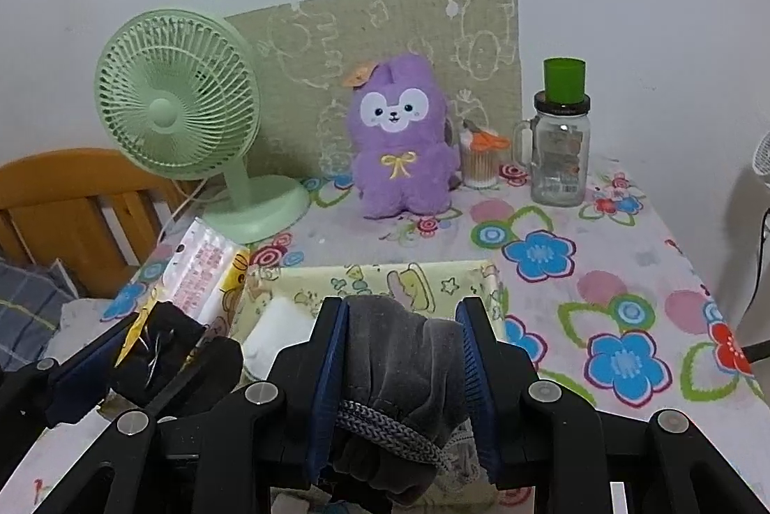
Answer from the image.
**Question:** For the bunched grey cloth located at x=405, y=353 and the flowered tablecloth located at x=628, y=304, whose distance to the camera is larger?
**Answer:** flowered tablecloth

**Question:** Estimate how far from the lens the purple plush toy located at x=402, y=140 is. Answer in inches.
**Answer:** 21.3

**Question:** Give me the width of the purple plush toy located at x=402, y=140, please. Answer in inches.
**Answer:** 5.0

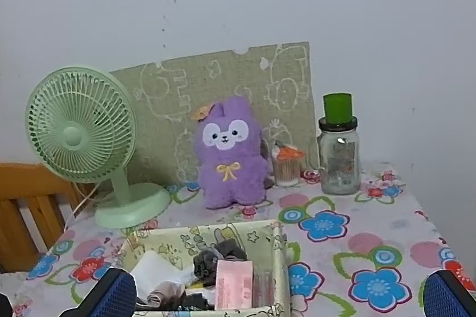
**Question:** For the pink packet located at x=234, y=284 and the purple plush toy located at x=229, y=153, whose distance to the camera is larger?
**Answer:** purple plush toy

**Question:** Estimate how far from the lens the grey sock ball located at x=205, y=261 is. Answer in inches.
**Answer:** 14.8

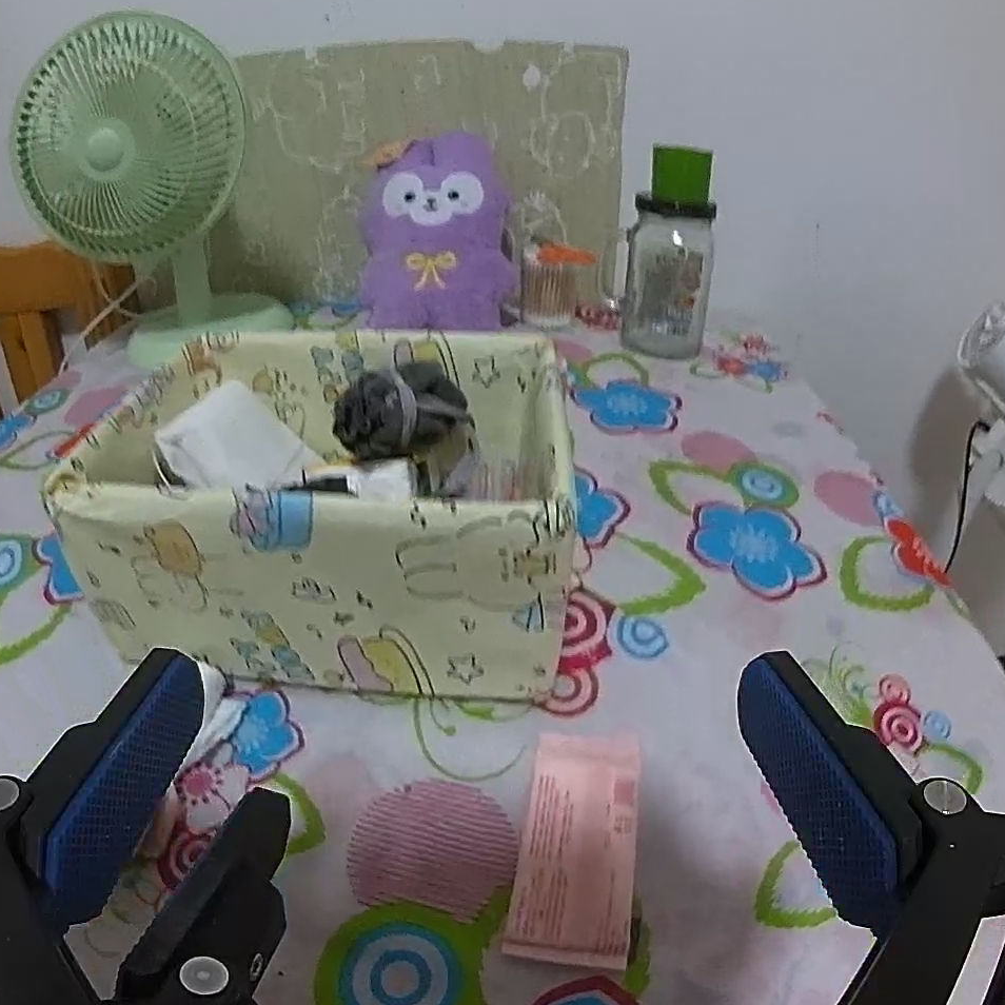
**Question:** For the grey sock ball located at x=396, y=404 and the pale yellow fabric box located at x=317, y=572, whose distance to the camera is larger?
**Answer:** grey sock ball

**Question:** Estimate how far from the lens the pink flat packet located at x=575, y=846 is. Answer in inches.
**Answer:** 7.4

